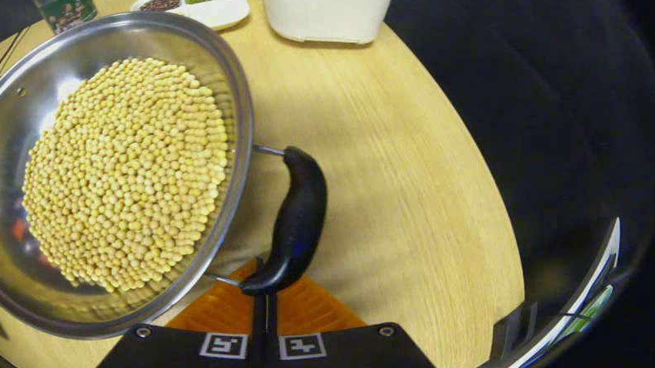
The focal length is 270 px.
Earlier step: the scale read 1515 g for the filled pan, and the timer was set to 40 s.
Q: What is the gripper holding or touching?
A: The pan's black handle
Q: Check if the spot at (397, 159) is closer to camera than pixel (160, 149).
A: no
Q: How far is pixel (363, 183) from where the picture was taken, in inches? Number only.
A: 8.0
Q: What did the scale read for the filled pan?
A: The scale read 1515 g.
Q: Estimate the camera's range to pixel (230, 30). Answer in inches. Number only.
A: 9.5
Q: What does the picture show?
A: A gripper with orange fingers is at the black handle of a metal pan full of round, pale yellow beans on a light wooden table, with a white container and a few other items near the top edge.
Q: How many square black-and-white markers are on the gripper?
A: Two
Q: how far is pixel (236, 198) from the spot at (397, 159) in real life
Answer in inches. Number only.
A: 6.0
